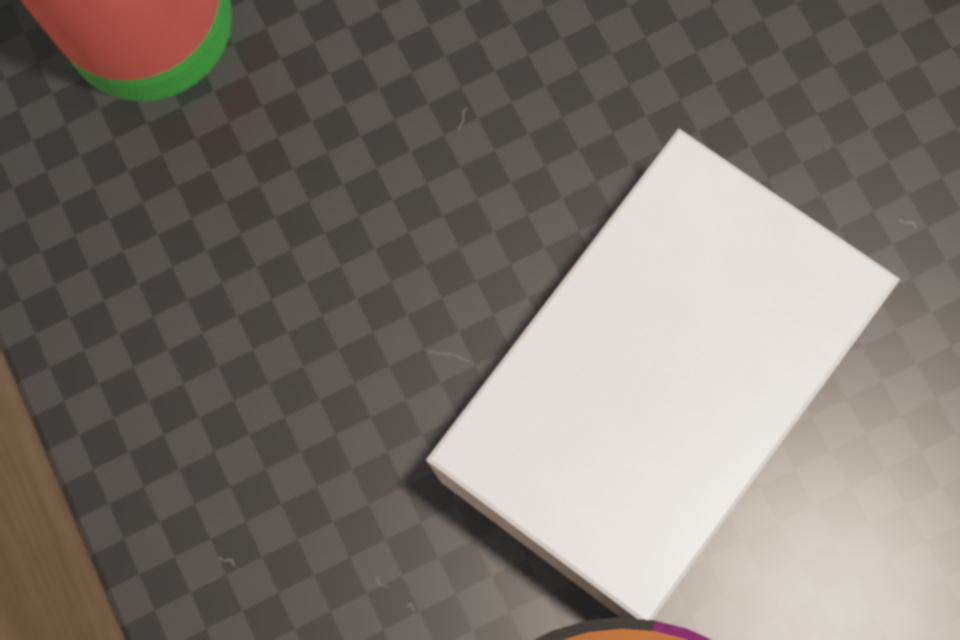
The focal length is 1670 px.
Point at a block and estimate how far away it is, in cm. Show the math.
Position in the image: (660, 378)
Endpoints: (551, 296), (770, 455)
Size in the image = sqrt((770 - 551)^2 + (455 - 296)^2) = 271 px
Actual size ≈ 5.9 cm
Distance from the camera = focal length * actual size / size in the image = 1670 * 5.9 / 271 = 36.4 cm
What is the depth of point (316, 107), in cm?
42.3
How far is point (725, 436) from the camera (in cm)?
35.8
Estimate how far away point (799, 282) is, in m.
0.364
